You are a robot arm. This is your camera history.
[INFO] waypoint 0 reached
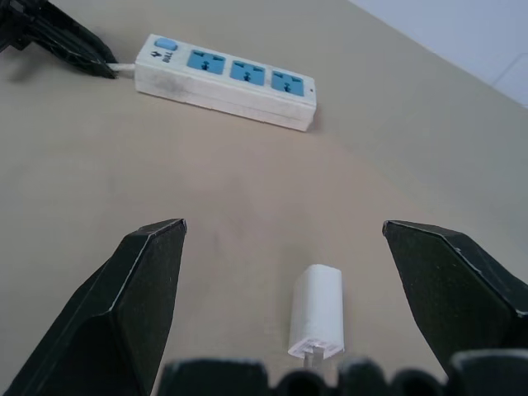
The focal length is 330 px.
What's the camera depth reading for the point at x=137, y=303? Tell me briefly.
Looks like 6.5 centimeters.
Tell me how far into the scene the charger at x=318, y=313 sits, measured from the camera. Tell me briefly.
Close to 19.1 centimeters.
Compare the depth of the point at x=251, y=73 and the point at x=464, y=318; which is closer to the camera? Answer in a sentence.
The point at x=464, y=318 is in front.
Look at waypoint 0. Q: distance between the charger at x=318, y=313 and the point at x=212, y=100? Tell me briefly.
Straight line: 21.6 centimeters.
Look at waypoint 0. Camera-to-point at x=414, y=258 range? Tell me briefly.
8.5 centimeters or so.
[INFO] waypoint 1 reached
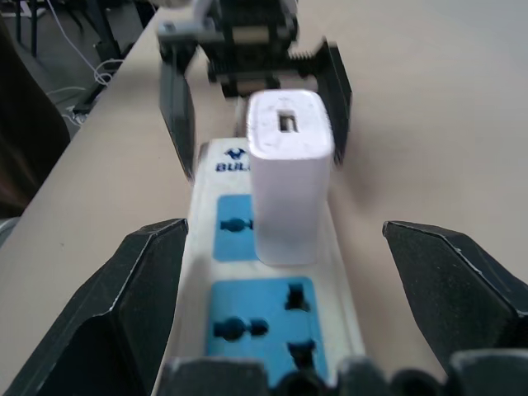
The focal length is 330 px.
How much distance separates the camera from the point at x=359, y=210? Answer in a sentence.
I'd say 15.7 centimeters.
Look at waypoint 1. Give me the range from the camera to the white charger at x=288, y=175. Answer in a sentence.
It's roughly 9.1 centimeters from the lens.
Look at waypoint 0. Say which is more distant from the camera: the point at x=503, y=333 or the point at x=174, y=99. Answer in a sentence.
The point at x=174, y=99 is further.
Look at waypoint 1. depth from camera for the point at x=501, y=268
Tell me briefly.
Looks like 6.5 centimeters.
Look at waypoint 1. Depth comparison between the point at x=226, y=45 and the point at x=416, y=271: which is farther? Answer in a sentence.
It's the point at x=226, y=45.
